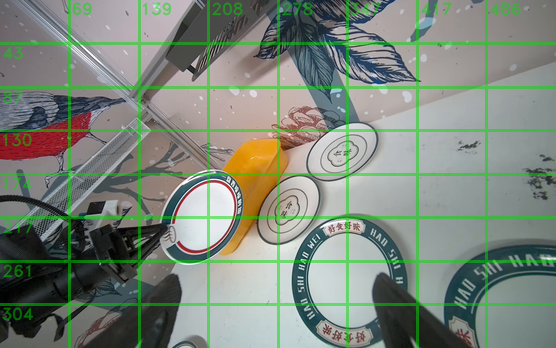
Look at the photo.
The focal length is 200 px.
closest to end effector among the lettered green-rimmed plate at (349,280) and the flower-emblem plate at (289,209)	The lettered green-rimmed plate.
